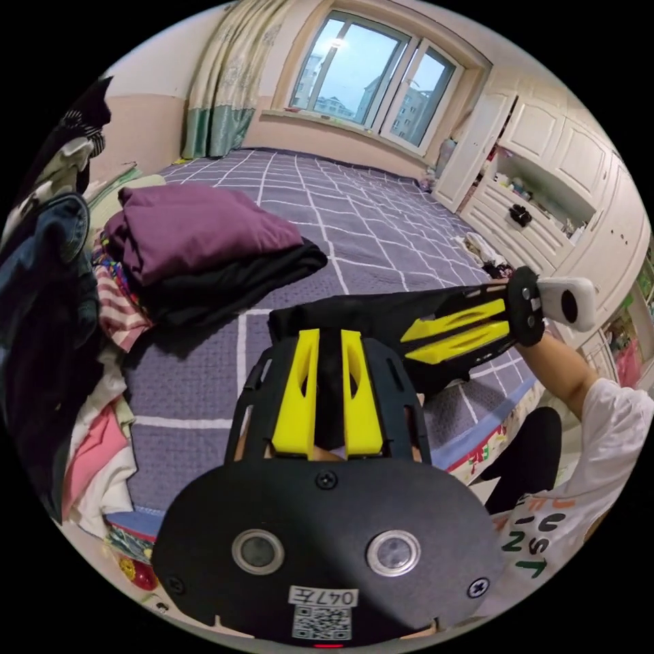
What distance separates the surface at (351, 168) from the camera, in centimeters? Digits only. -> 131.9
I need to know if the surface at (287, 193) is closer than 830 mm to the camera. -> yes
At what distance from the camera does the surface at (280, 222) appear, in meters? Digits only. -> 0.292
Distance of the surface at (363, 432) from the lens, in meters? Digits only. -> 0.066
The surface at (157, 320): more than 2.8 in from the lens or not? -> yes
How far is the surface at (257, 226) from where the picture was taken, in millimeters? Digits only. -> 231
